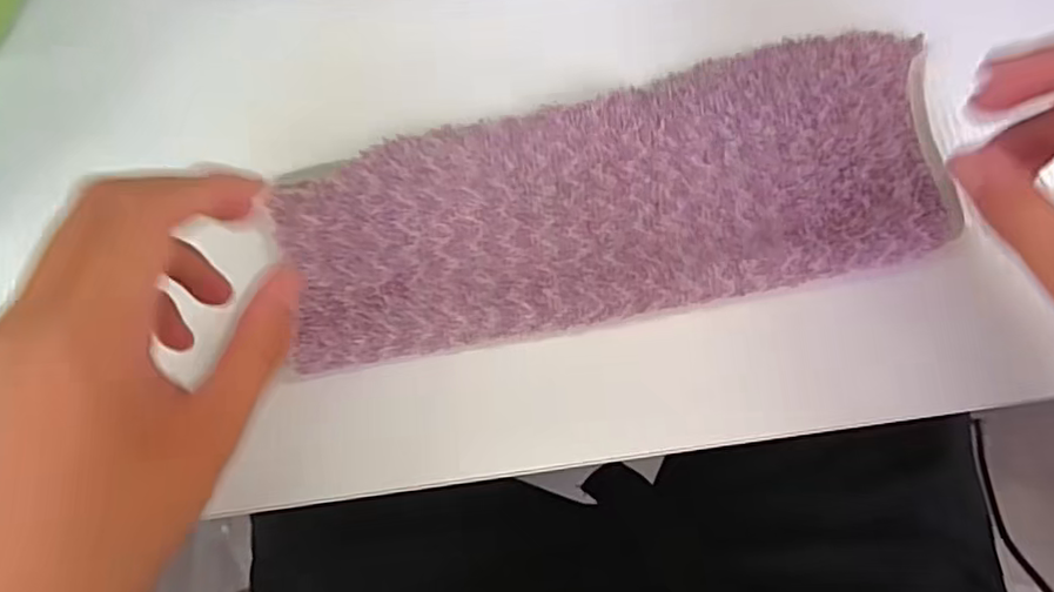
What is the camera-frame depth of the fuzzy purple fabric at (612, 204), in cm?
28.3
